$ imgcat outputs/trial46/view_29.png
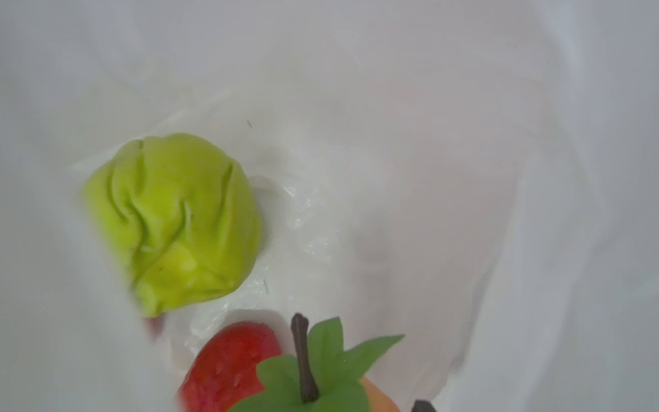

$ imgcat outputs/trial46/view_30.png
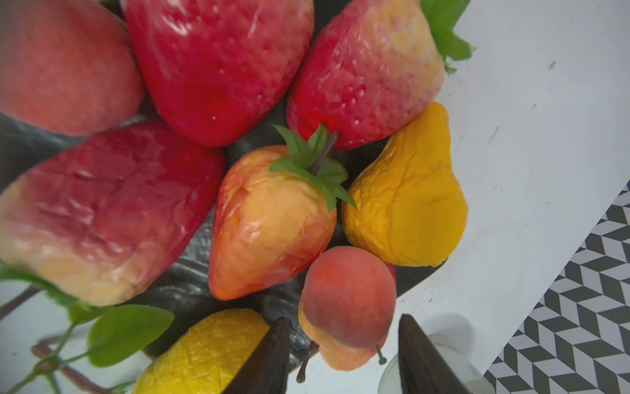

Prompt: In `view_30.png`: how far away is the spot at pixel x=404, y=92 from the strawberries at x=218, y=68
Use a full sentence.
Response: The Euclidean distance from the strawberries at x=218, y=68 to the spot at pixel x=404, y=92 measures 6.7 cm.

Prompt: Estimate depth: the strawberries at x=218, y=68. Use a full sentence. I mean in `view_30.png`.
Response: From where the picture was taken, the strawberries at x=218, y=68 are about 7.2 cm away.

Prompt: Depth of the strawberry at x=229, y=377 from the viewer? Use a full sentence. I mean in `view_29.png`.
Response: The camera's distance to the strawberry at x=229, y=377 comes out to 14.0 cm.

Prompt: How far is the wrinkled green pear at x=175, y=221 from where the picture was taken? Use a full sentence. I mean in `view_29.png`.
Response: Seen from the camera, the wrinkled green pear at x=175, y=221 lies at a depth of 12.5 cm.

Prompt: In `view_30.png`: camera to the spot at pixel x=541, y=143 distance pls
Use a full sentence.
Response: The range from the camera to the spot at pixel x=541, y=143 is 22.3 cm.

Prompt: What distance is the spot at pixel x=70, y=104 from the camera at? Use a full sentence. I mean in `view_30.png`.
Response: The estimated depth of the spot at pixel x=70, y=104 from the camera is 6.6 cm.

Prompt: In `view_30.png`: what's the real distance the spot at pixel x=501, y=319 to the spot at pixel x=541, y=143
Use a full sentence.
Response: The distance separating the spot at pixel x=501, y=319 and the spot at pixel x=541, y=143 is roughly 19.6 cm.

